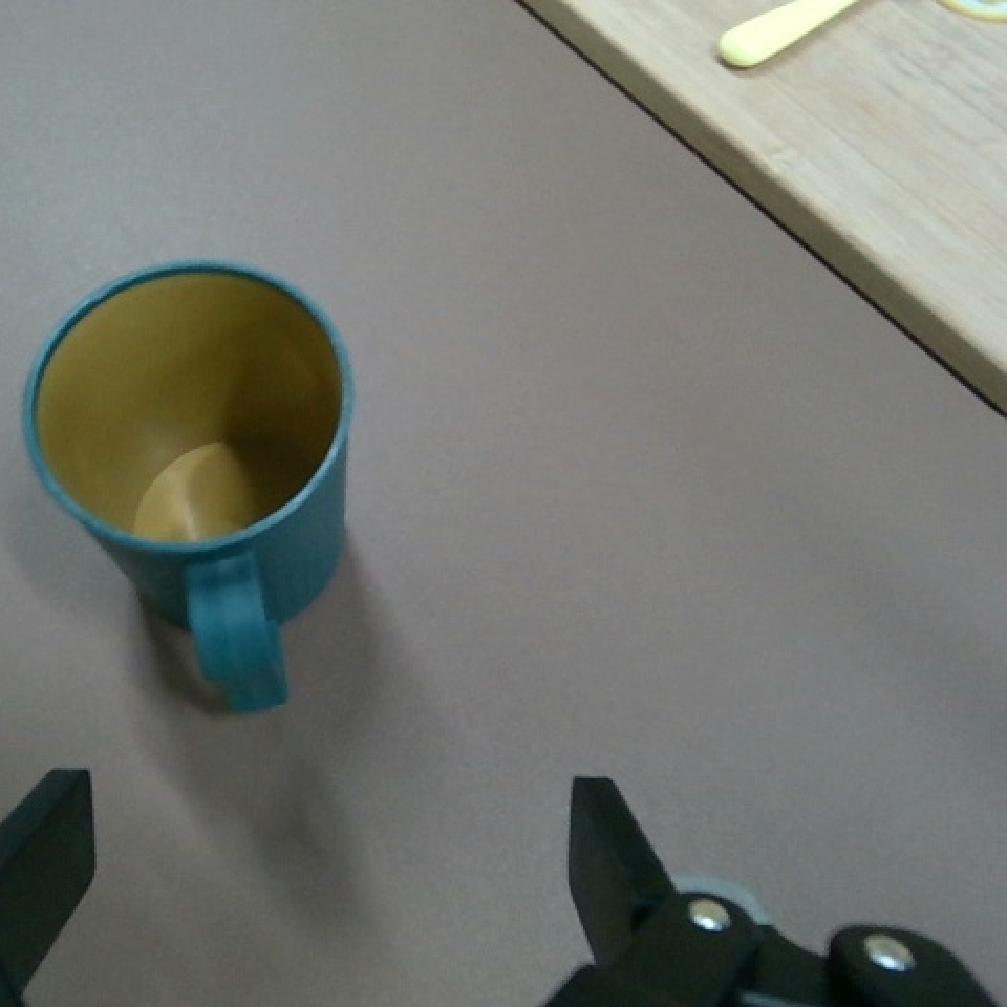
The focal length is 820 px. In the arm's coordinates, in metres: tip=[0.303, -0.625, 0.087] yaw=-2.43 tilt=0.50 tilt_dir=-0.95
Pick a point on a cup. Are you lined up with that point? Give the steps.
Cup: at (202, 452)
Where the gripper would land: (338, 835)
Error right in the image ~ -0.051 m
Error up in the image ~ 0.131 m
Image right, in the arm's axes = (cos(yaw), sin(yaw)) = (cos(-2.43), sin(-2.43)) = (-0.757, -0.653)
Image up, in the arm's axes = (-sin(yaw), cos(yaw)) = (0.653, -0.757)
Move = error right * image right + error up * image up = -0.051 * (-0.757, -0.653) + 0.131 * (0.653, -0.757) = (0.124, -0.066) m
Target = tip + move = (0.303, -0.625) + (0.124, -0.066) = (0.427, -0.691) m
Length of the move = sqrt(0.124**2 + (-0.066)**2) = 0.140 m
Lined up (within 0.02 m)? 0.140 >= 0.02, so no
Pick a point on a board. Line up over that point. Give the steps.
Board: at (884, 168)
Where the gripper would land: (338, 835)
Error right in the image ~ 0.237 m
Error up in the image ~ 0.267 m
Image right, in the arm's axes = (cos(yaw), sin(yaw)) = (cos(-2.43), sin(-2.43)) = (-0.757, -0.653)
Image up, in the arm's axes = (-sin(yaw), cos(yaw)) = (0.653, -0.757)
Move = error right * image right + error up * image up = 0.237 * (-0.757, -0.653) + 0.267 * (0.653, -0.757) = (-0.005, -0.357) m
Target = tip + move = (0.303, -0.625) + (-0.005, -0.357) = (0.298, -0.982) m
Length of the move = sqrt((-0.005)**2 + (-0.357)**2) = 0.357 m
Lined up before moving (within 0.02 m)? 0.357 >= 0.02, so no
